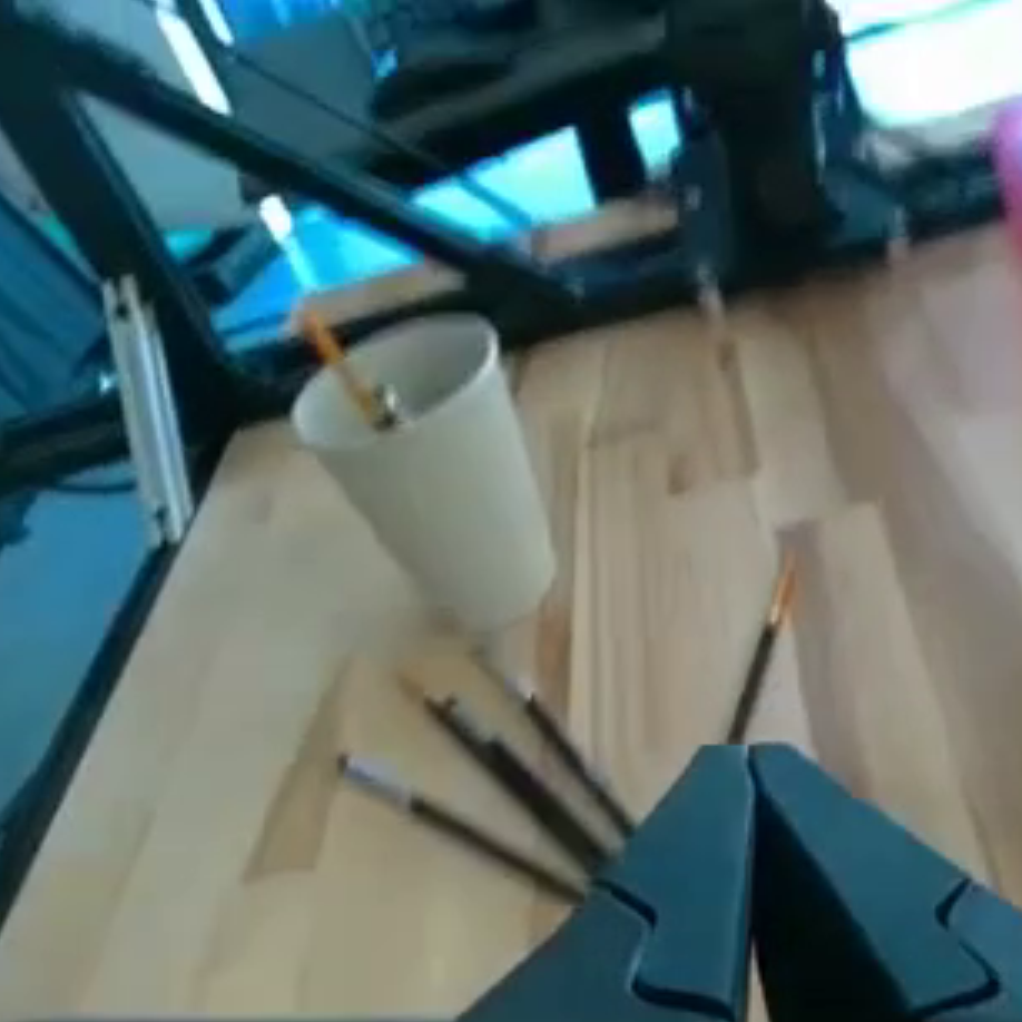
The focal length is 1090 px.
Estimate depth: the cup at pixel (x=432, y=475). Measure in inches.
15.7 in
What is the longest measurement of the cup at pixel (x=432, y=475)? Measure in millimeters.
125 mm
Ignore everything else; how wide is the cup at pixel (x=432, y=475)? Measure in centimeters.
6.9 cm
